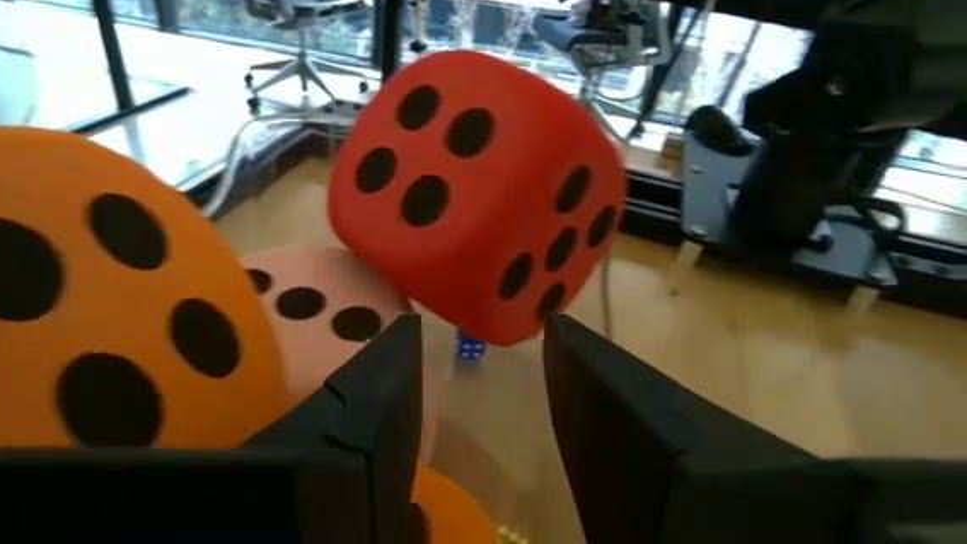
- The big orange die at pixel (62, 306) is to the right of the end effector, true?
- no
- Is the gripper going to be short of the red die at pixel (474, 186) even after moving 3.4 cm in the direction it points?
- yes
